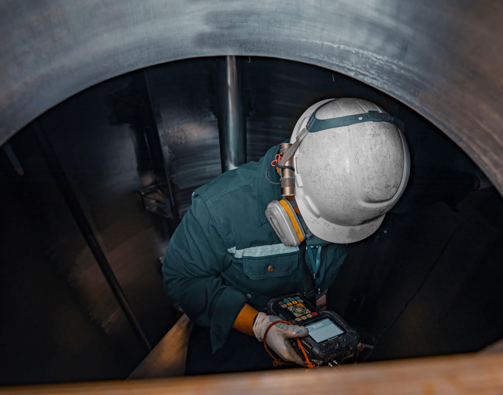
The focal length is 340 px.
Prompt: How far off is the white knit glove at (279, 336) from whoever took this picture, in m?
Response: Roughly 0.739 m from the viewpoint.

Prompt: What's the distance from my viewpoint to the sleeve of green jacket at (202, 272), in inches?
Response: Roughly 32.5 in from the viewpoint.

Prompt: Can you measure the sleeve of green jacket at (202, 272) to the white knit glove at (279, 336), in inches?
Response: Best guess: 9.1 in.

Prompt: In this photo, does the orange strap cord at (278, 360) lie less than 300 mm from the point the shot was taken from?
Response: Nope.

